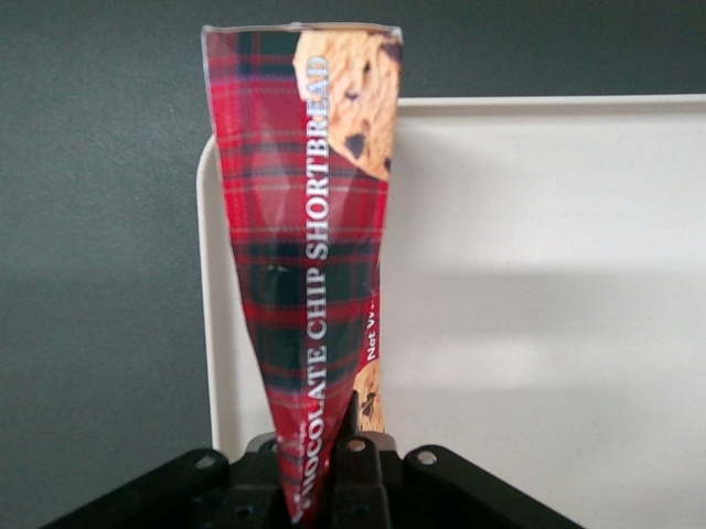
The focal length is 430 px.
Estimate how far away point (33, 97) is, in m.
0.182
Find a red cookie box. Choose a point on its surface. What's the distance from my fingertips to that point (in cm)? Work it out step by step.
Where the fingertips would meet: pixel (324, 407), depth ≈ 16.3 cm
Red cookie box: pixel (303, 243), depth ≈ 8.0 cm
Ahead = object depth - fingertip depth = 8.0 - 16.3 = -8.3 cm
Right of the fingertips ≈ 0.2 cm
Down from the fingertips ≈ -5.7 cm
Total distance = sqrt(ahead^2 + right^2 + down^2) = sqrt((-8.3)^2 + 0.2^2 + (-5.7)^2) = 10.1 cm
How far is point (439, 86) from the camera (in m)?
0.186
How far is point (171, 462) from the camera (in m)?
0.109
